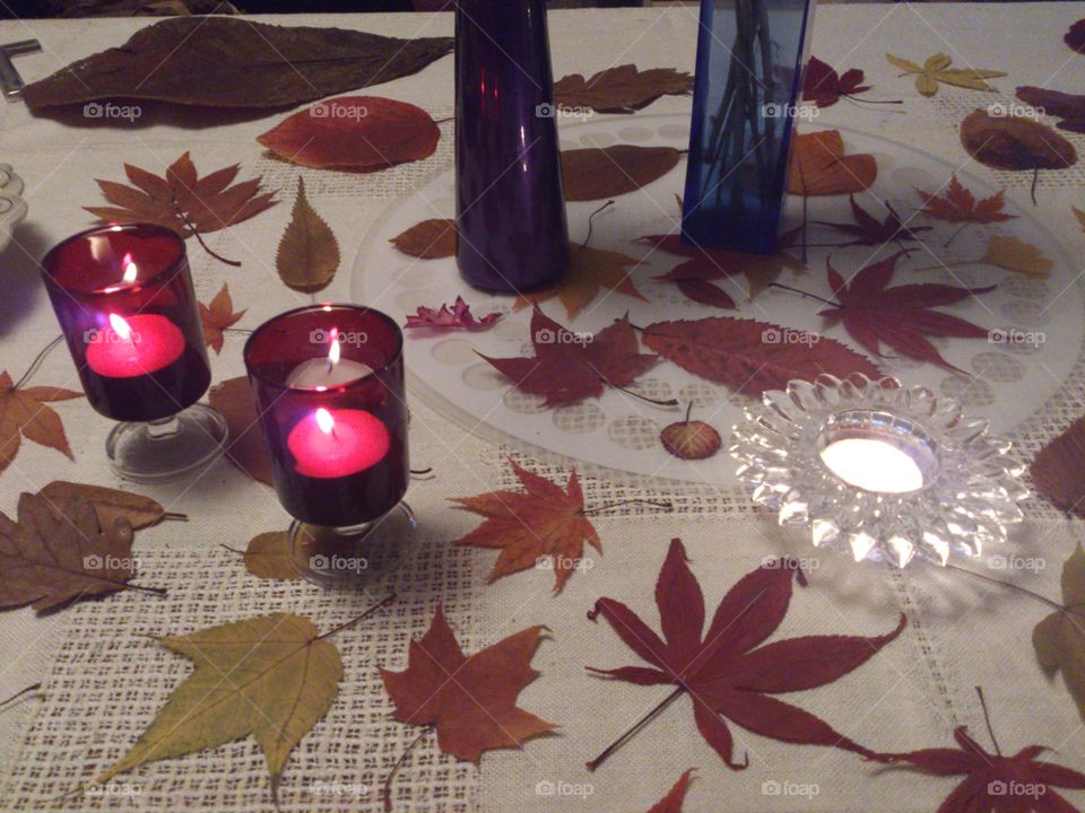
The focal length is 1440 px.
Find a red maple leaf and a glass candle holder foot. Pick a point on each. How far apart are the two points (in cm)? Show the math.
Red maple leaf: pixel (737, 656), depth ≈ 48.3 cm
Glass candle holder foot: pixel (353, 549), depth ≈ 52.4 cm
Offset across the image ≈ 13.8 cm
Depth offset = 52.4 − 48.3 = 4.1 cm
Straight-line distance = √(offset across the image² + depth offset²) = √(13.8² + 4.1²) = 14.4 cm
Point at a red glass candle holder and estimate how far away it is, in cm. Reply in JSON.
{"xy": [336, 436], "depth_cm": 49.9}
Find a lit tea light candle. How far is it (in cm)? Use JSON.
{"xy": [337, 443], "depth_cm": 49.9}
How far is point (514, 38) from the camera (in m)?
0.608
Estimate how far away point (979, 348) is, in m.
0.613
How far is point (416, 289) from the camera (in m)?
0.664
